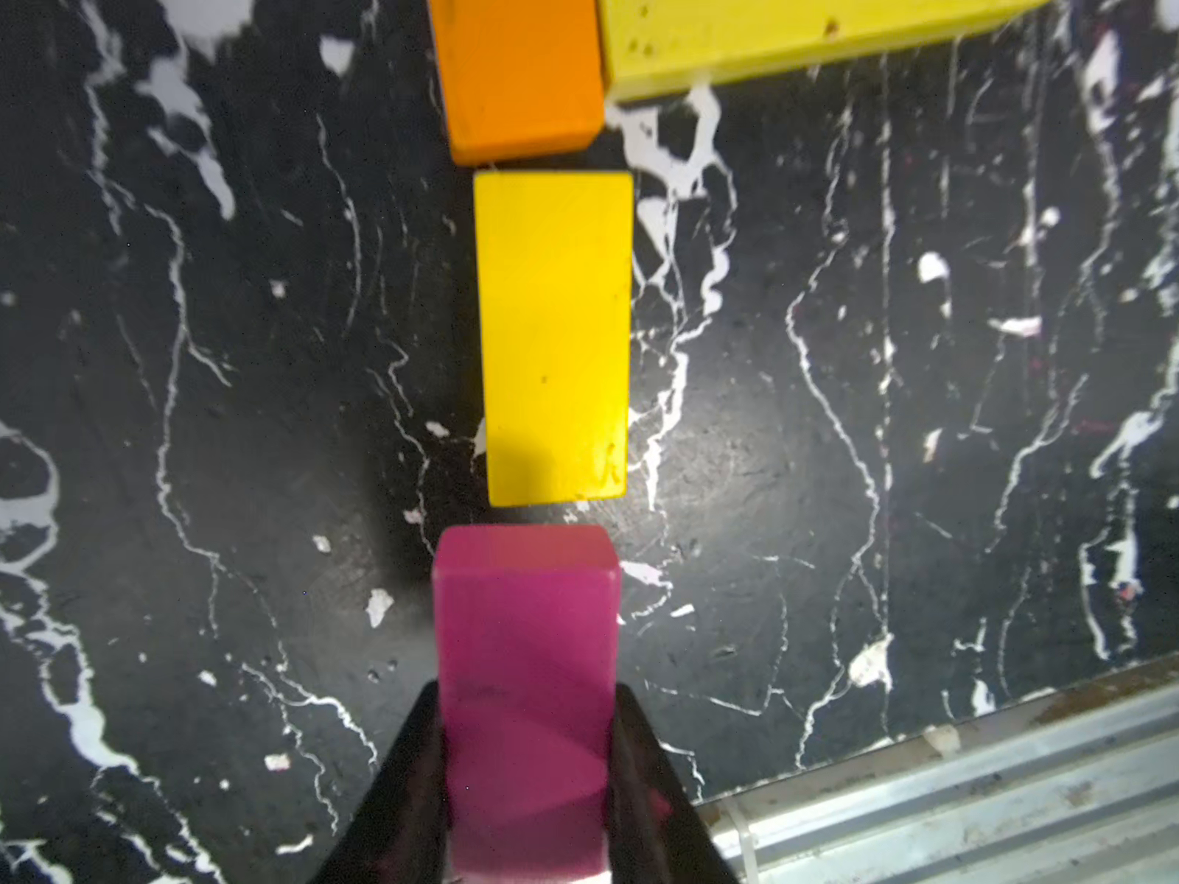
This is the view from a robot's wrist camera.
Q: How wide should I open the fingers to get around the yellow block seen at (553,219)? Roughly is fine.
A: 3 cm
